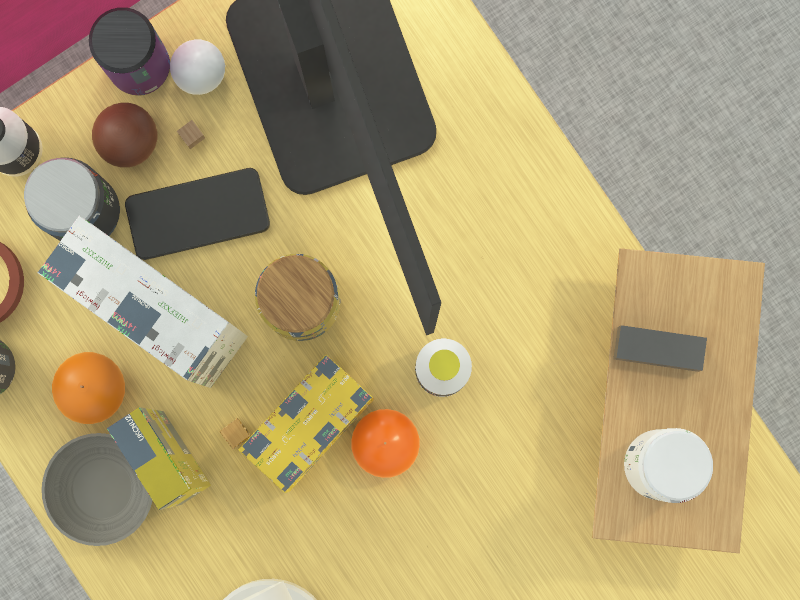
Q1. Along the viewing direction, how far away is pixel <564, 155>, in metres? Return JSON.
A1. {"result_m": 1.93}

Q2. What distance is the block @ <235, 433> from the camera at, in metres? Return JSON.
A2. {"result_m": 1.89}

Q3. What depth does the camera see the box @ <306, 424> at, in metres? Return JSON.
A3. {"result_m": 1.83}

